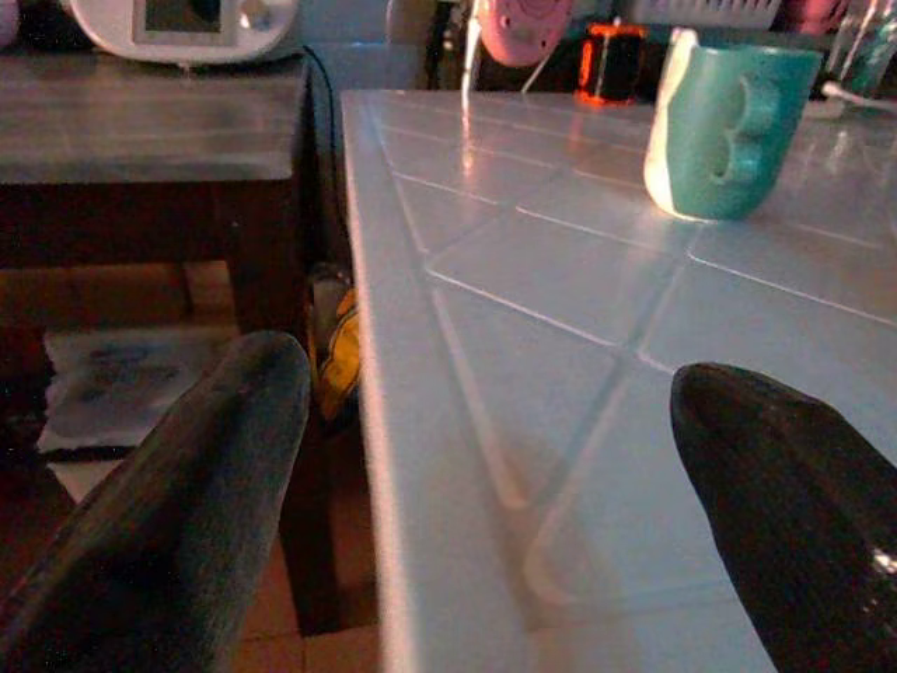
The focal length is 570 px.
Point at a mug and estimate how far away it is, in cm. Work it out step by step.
Position in the image: (730, 101)
Edges: (655, 116), (790, 142)
Size in pixels = sqrt((790 - 655)^2 + (142 - 116)^2) = 137 px
Real size: about 7.0 cm
Distance = focal length * real size / size in pixels = 570 * 7.0 / 137 = 29.1 cm
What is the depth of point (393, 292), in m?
0.241
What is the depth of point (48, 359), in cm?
96.0
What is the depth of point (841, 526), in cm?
6.2
